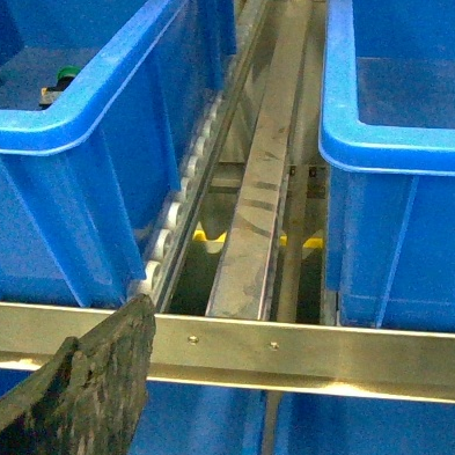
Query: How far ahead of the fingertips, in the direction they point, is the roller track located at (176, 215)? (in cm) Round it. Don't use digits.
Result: twenty-six centimetres
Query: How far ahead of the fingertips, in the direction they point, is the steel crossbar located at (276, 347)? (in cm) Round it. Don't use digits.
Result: fourteen centimetres
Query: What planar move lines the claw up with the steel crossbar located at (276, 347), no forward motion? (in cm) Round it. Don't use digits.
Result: two centimetres to the left, sixteen centimetres down
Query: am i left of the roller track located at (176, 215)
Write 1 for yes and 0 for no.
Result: 0
